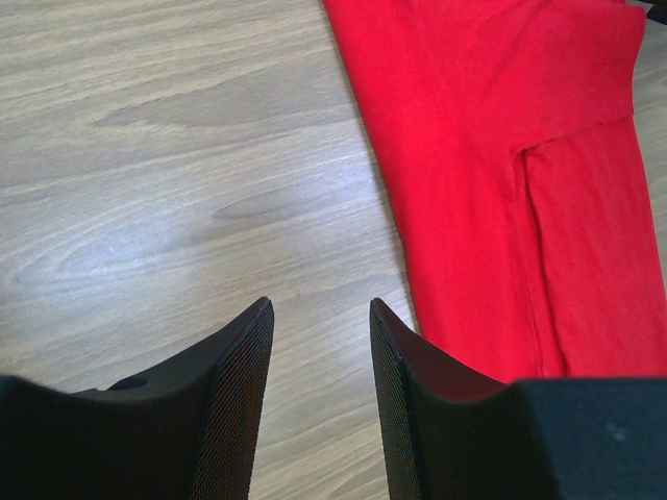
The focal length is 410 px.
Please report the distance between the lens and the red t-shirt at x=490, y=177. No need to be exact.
31 cm.
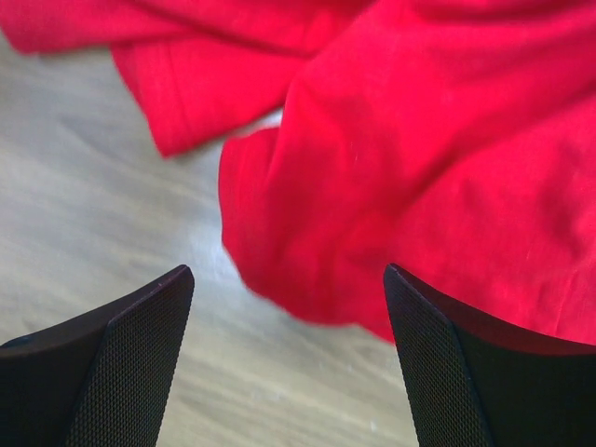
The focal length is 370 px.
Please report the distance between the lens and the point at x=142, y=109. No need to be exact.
20 cm.
